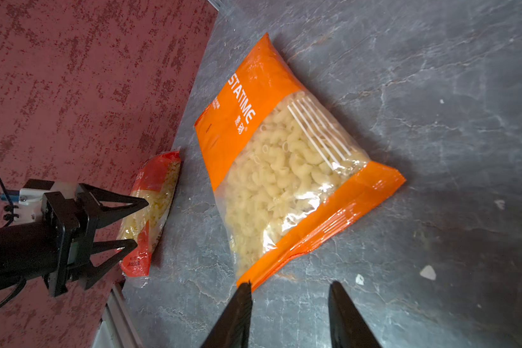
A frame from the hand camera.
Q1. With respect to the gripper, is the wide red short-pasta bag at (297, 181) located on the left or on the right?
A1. My answer: right.

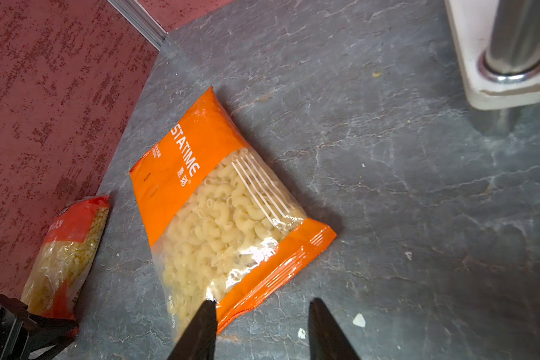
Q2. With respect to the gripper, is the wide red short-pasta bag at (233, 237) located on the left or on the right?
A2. My answer: left.

